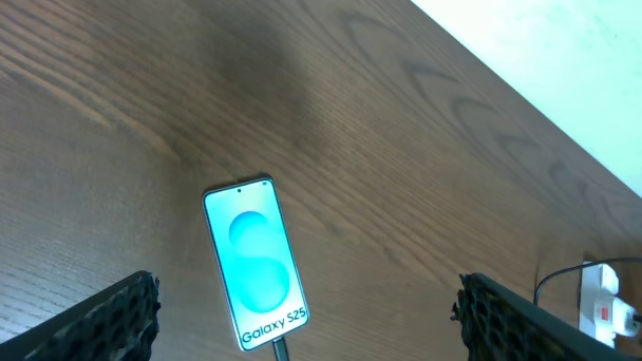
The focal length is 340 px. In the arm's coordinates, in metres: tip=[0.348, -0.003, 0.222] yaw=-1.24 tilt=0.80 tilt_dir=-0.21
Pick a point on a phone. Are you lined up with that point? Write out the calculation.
Phone: pixel (253, 251)
Spot straight below the gripper: (179, 258)
Error right in the image ≈ 0.065 m
Error up in the image ≈ 0.006 m
Image right, in the arm's axes = (cos(yaw), sin(yaw)) = (cos(-1.24), sin(-1.24)) = (0.325, -0.946)
Image up, in the arm's axes = (-sin(yaw), cos(yaw)) = (0.946, 0.325)
Move = error right * image right + error up * image up = 0.065 * (0.325, -0.946) + 0.006 * (0.946, 0.325) = (0.027, -0.060) m
Target = tip + move = (0.348, -0.003) + (0.027, -0.060) = (0.375, -0.063) m
Length of the move = sqrt(0.027^2 + (-0.060)^2) = 0.066 m
Lined up (within 0.02 m)? 0.066 >= 0.02, so no
